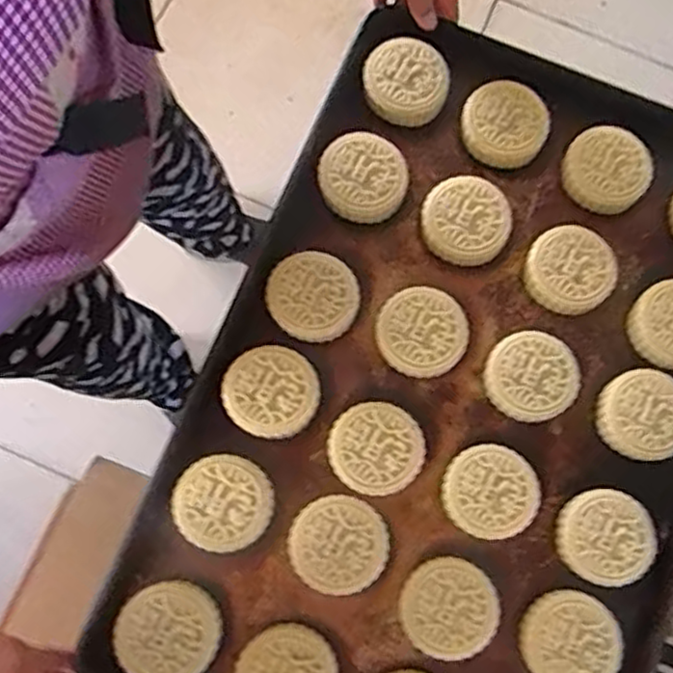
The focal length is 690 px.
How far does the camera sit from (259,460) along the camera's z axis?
53.8 cm

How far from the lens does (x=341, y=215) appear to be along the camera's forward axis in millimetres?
583

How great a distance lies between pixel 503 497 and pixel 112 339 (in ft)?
1.556

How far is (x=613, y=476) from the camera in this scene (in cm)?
53.0

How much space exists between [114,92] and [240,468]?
280mm

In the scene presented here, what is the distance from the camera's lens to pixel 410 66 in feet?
1.965

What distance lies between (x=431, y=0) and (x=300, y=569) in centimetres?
46.7

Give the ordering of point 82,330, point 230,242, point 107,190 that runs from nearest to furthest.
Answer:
point 107,190 < point 82,330 < point 230,242

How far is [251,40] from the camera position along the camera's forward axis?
147.0cm

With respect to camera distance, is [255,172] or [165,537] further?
[255,172]

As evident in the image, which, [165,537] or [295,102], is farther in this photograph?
[295,102]

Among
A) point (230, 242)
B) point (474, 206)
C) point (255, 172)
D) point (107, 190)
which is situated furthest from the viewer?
point (255, 172)

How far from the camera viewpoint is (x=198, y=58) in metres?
1.483

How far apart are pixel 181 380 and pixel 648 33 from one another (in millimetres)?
1137

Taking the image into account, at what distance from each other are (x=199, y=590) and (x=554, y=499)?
281mm

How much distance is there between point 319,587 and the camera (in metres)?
0.501

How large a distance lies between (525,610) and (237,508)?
0.761ft

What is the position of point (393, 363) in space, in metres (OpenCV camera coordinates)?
(0.046, 0.022, 0.551)

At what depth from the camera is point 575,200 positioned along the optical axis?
0.585 metres

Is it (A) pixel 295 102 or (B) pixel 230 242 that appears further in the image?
(A) pixel 295 102

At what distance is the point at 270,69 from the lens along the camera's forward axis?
1434mm

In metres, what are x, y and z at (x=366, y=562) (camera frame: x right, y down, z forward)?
(0.023, 0.168, 0.502)

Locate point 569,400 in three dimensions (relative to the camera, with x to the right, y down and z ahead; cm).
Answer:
(18.3, 5.0, 52.5)
